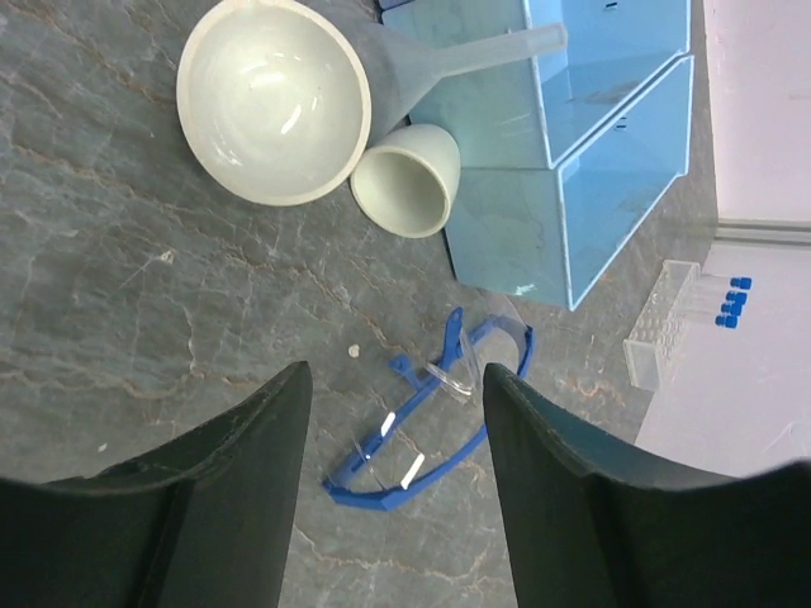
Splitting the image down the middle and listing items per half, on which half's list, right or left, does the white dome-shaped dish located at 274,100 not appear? Right
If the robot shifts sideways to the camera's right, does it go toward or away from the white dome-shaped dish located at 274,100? Away from
